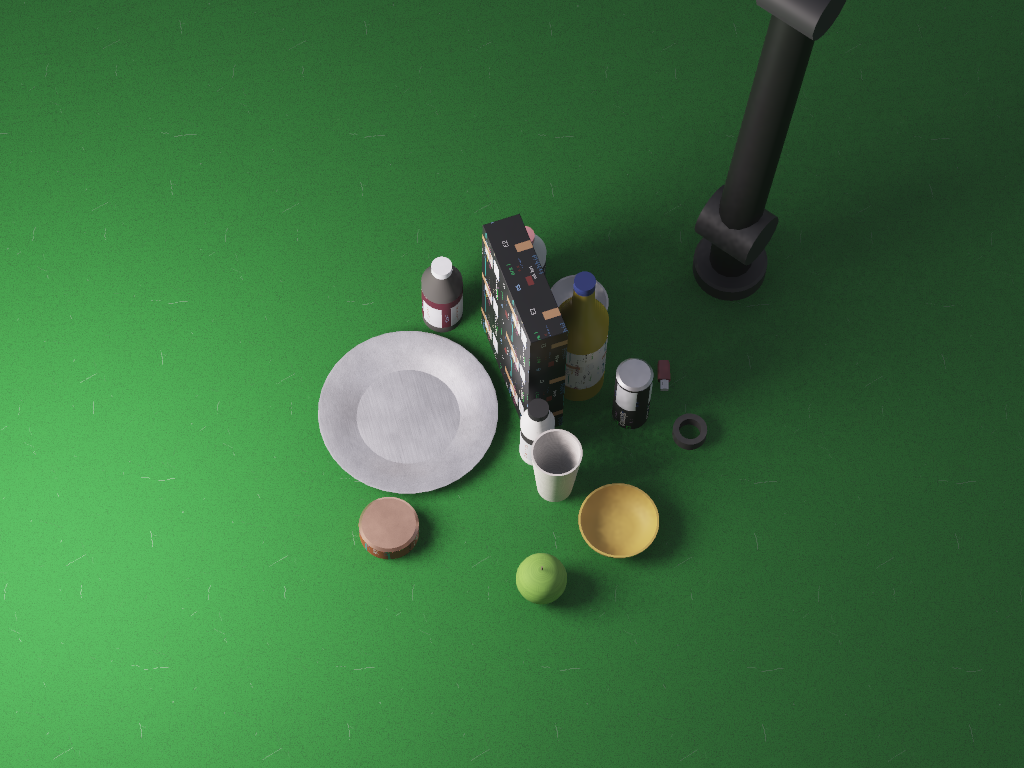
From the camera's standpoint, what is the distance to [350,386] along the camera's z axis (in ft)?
13.936

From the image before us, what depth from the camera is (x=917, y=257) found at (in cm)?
436.5

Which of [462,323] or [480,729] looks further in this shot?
[462,323]

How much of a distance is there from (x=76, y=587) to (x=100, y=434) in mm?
238

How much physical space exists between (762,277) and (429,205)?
51.1cm

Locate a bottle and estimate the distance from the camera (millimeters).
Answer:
(442, 295), 4202 millimeters

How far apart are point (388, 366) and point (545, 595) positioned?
439 millimetres

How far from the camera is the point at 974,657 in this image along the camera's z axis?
160.95 inches

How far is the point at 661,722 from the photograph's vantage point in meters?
4.040

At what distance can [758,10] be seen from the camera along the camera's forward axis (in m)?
4.552

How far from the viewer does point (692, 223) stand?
14.386ft

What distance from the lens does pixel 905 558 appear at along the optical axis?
13.622 feet

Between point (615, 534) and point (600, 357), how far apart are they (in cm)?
25.2

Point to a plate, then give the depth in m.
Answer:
(408,412), 4.238 m

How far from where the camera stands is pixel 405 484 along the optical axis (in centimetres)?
417.4

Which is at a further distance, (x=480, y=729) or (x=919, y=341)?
(x=919, y=341)

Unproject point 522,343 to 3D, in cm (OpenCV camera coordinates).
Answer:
(1.4, -5.6, 401.9)

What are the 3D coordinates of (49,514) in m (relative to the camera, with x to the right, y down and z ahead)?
(-0.658, 0.186, 4.165)
